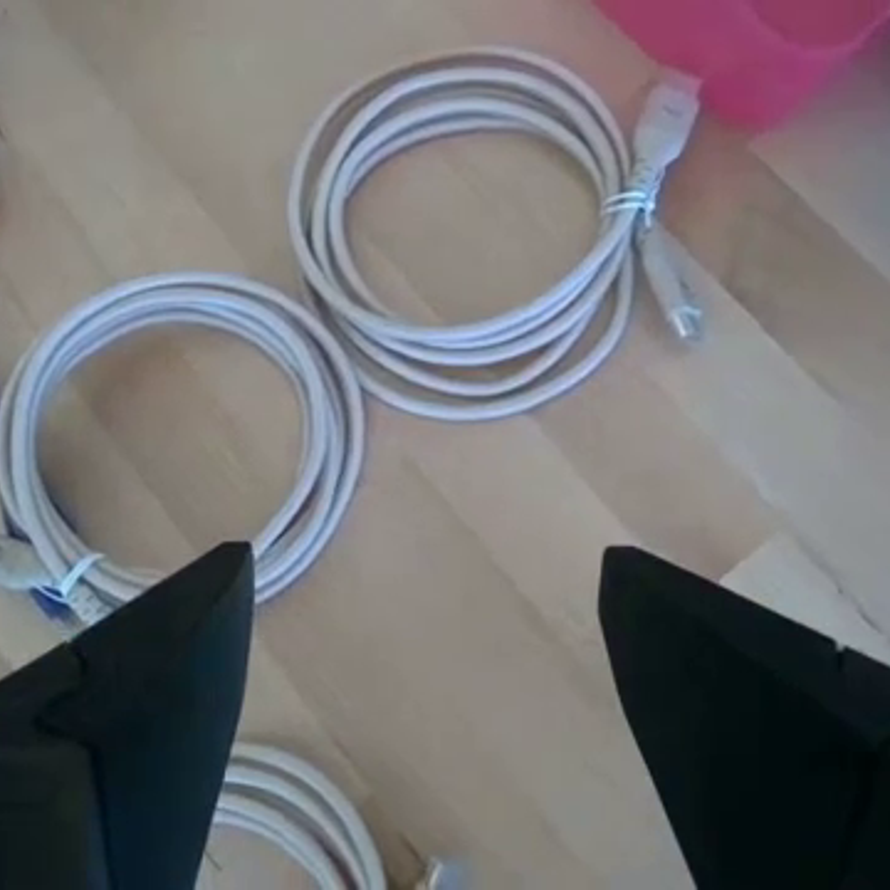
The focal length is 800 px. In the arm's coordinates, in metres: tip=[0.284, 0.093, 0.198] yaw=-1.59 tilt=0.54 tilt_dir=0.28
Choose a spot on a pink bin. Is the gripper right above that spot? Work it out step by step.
Pink bin: pixel (762, 48)
Going straight down, the gripper lands at: (483, 566)
Offset right in the picture ≈ 0.103 m
Offset up in the picture ≈ 0.179 m
Picture right, in the arm's axes = (cos(yaw), sin(yaw)) = (cos(-1.59), sin(-1.59)) = (-0.019, -1.000)
Picture up, in the arm's axes = (-sin(yaw), cos(yaw)) = (1.000, -0.019)
Move = offset right · picture right + offset up · picture up = 0.103 · (-0.019, -1.000) + 0.179 · (1.000, -0.019) = (0.177, -0.106) m
Goal = tip + move = (0.284, 0.093) + (0.177, -0.106) = (0.461, -0.013) m
Distance to move = √(0.177² + (-0.106)²) = 0.206 m
Lined up (within 0.02 m)? 0.206 ≥ 0.02, so no
